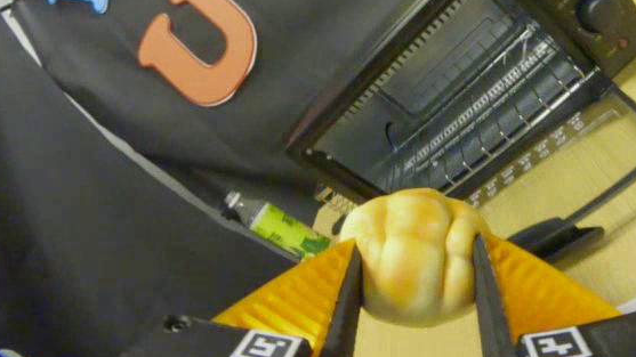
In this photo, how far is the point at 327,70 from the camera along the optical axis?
2.323 feet

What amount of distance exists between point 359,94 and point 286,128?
504mm

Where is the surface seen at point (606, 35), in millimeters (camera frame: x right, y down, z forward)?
(228, -123, 211)

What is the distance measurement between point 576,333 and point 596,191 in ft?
0.718

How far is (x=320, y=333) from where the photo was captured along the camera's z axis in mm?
92

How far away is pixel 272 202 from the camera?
0.969 meters

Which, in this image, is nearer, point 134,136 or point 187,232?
point 187,232

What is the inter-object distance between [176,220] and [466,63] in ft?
2.406

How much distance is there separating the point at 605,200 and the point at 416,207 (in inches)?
6.59

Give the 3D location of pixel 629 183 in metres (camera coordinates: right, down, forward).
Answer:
(0.208, 0.016, 0.192)

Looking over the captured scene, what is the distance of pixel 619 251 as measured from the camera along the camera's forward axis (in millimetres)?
177

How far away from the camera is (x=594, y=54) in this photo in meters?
0.226

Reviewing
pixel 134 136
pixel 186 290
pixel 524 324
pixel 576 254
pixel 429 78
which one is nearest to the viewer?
pixel 524 324

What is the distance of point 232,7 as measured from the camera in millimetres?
708

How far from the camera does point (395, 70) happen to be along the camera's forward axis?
11.89 inches

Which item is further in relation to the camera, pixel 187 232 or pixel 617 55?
pixel 187 232

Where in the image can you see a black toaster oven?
[477, 64]

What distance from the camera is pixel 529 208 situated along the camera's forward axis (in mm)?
280
